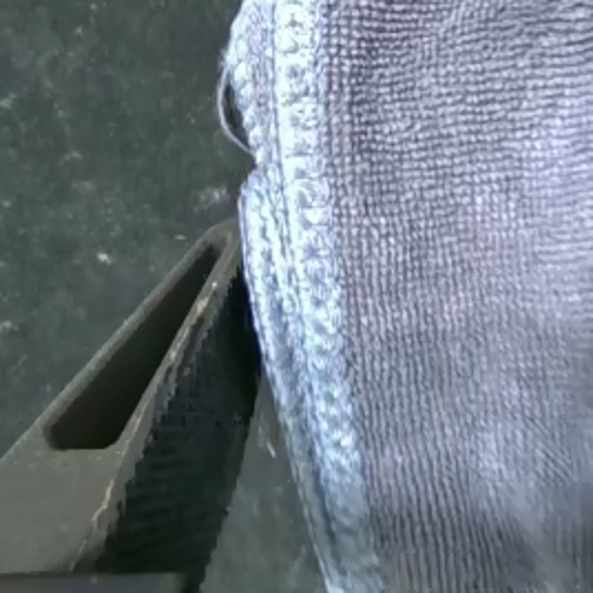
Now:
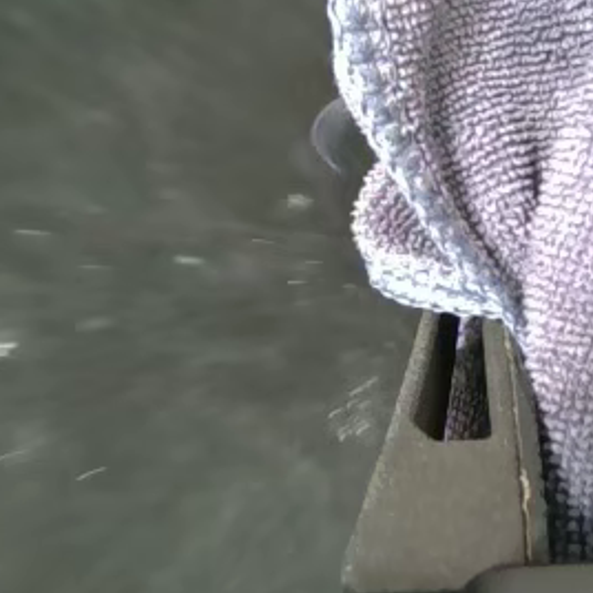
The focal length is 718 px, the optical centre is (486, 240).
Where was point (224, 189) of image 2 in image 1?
[140, 179]
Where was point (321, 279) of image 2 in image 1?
hidden
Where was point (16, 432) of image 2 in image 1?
out of view
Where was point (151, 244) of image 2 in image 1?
[59, 240]
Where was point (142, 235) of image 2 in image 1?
[49, 230]
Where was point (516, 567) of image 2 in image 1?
on the gripper
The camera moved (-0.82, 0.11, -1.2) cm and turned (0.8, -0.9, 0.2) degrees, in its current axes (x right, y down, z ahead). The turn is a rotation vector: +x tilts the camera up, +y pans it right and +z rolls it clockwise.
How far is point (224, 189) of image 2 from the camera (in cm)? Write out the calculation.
Match in image 1: (140, 179)
Lens distortion: small
Without the rotation = (140, 179) rotated by (-0.8, 0.9, -0.2) degrees = (154, 191)
Disparity in x = 154 - 224 = -70 px
Pixels from centre = 154 - 486 = -332 px
Depth = (focal length × move right - pixels from centre × move ahead) / disparity = (718 × (-0.82) - (-332) × (-1.2)) / (-70) = (-588.76 - 398.4) / (-70) = -987.16 / (-70) = 14.1 cm
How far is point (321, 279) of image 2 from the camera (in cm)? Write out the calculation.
Match in image 1: hidden, so can't triangulate
Estimated depth ≈ 14.1 cm
